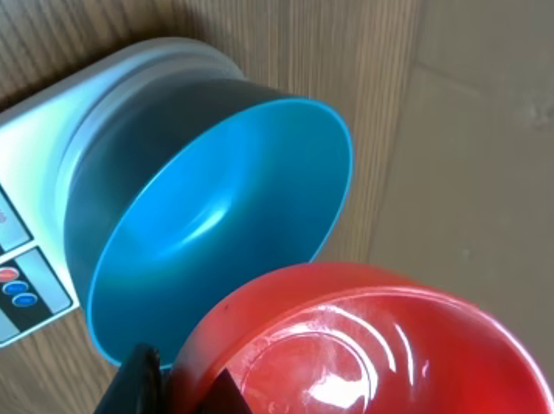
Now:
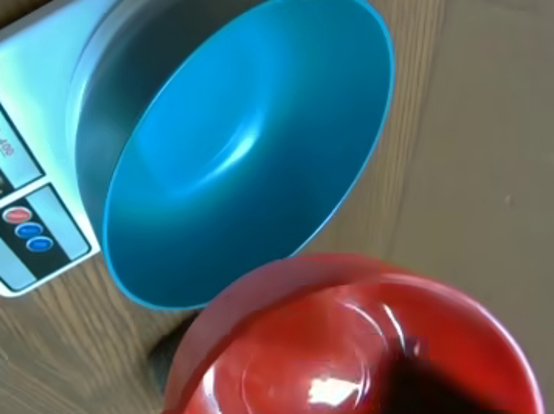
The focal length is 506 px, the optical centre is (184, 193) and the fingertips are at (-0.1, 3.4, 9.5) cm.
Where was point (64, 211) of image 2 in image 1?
[49, 270]
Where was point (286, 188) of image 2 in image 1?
[255, 256]
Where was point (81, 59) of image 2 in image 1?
[73, 138]
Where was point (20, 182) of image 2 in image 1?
[10, 245]
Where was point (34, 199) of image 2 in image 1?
[22, 260]
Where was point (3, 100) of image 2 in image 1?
[0, 176]
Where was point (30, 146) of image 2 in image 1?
[21, 215]
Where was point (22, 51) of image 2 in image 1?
[19, 134]
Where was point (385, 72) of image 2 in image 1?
[345, 160]
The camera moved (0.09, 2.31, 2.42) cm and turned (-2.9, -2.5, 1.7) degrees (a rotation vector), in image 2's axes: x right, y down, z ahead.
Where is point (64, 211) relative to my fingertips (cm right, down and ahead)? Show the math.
In image 1: (49, 270)
Lens distortion: small
With the camera's turn undone = (49, 270) rotated by (2.9, 2.5, -1.7) degrees = (75, 247)
Disparity in y = 247 − 211 = 36 px
Pixels from centre = 247 − 193 = 54 px
Depth = (focal length × move down − pixels from centre × move ahead) ÷ disparity = (506 × 2.31 − 54 × 2.42) ÷ 36 = (1168.86 − 130.68) ÷ 36 = 1038.18 ÷ 36 = 28.8 cm
Right of the camera = (x − centre x) × depth ÷ focal length = (64 − 184) × 28.8 ÷ 506 = -6.8 cm
Down from the camera = (y − centre y) × depth ÷ focal length = (211 − 193) × 28.8 ÷ 506 = 1.0 cm
Offset = (right, down, depth) − fingertips = (-6.8, 1.0, 28.8) − (-0.1, 3.4, 9.5) = (-6.7, -2.4, 19.3) cm
If I closed now, would that point be between the fingertips? no
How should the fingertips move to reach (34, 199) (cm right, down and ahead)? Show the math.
In image 1: (22, 260)
Lens distortion: small
With the camera's turn undone = (22, 260) rotated by (2.9, 2.5, -1.7) degrees = (48, 238)
Disparity in y = 238 − 199 = 39 px
Pixels from centre = 238 − 193 = 45 px
Depth = (focal length × move down − pixels from centre × move ahead) ÷ disparity = (506 × 2.31 − 45 × 2.42) ÷ 39 = (1168.86 − 108.9) ÷ 39 = 1059.96 ÷ 39 = 27.2 cm
Right of the camera = (x − centre x) × depth ÷ focal length = (34 − 184) × 27.2 ÷ 506 = -8.1 cm
Down from the camera = (y − centre y) × depth ÷ focal length = (199 − 193) × 27.2 ÷ 506 = 0.3 cm
Offset = (right, down, depth) − fingertips = (-8.1, 0.3, 27.2) − (-0.1, 3.4, 9.5) = (-8.0, -3.1, 17.7) cm
If I closed now, would that point be between the fingertips? no
